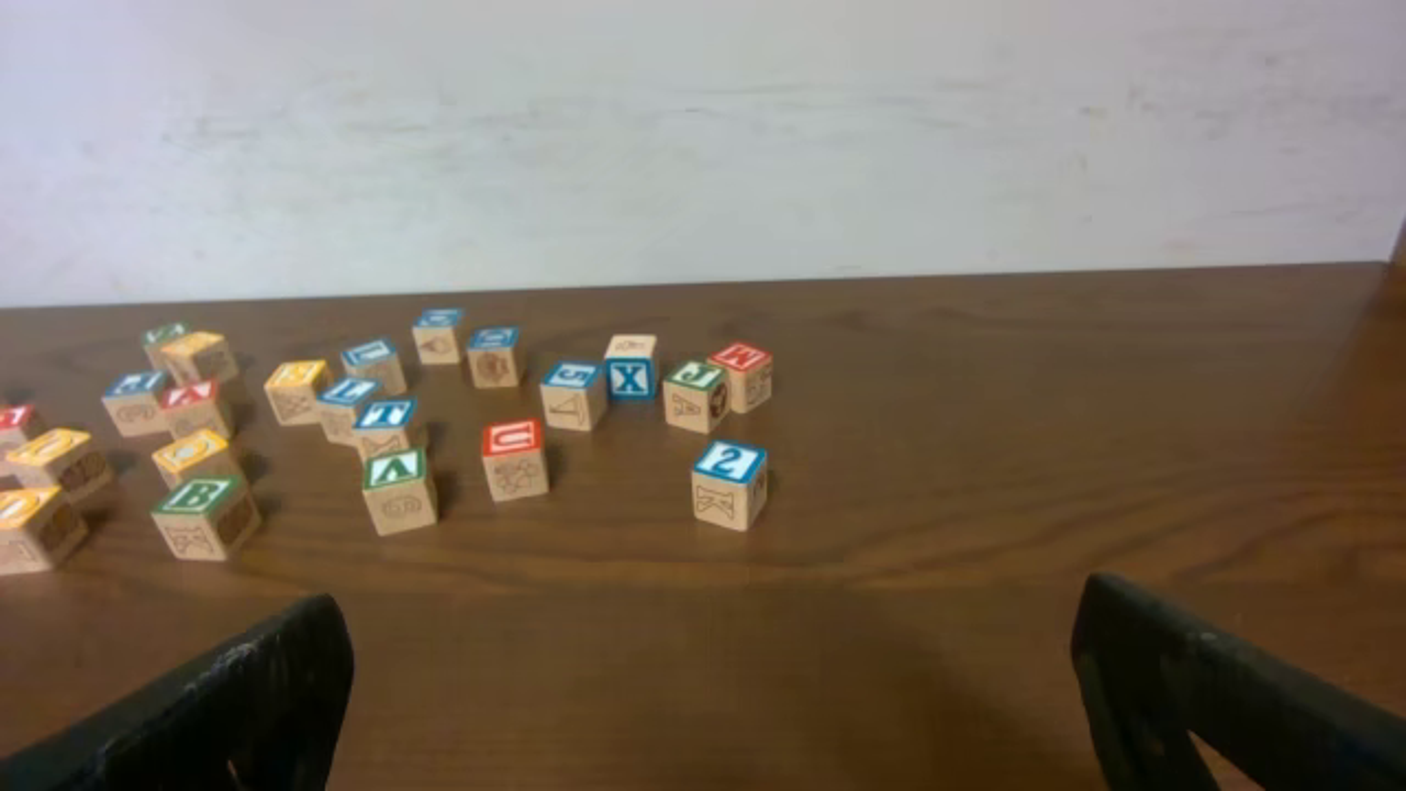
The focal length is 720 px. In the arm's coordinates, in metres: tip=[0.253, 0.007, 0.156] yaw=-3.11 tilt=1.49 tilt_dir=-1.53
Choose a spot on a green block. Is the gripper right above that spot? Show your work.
Green block: pixel (392, 469)
Spot straight below the gripper: below the picture
Offset right in the picture: about -0.163 m
Offset up in the picture: about 0.226 m
Picture right, in the arm's axes = (cos(yaw), sin(yaw)) = (cos(-3.11), sin(-3.11)) = (-1.000, -0.032)
Picture up, in the arm's axes = (-sin(yaw), cos(yaw)) = (0.032, -1.000)
Move = offset right * picture right + offset up * picture up = -0.163 * (-1.000, -0.032) + 0.226 * (0.032, -1.000) = (0.170, -0.221) m
Goal = tip + move = (0.253, 0.007) + (0.170, -0.221) = (0.423, -0.214) m
Distance to move = sqrt(0.170^2 + (-0.221)^2) = 0.279 m
Lined up (within 0.02 m)? 0.279 >= 0.02, so no
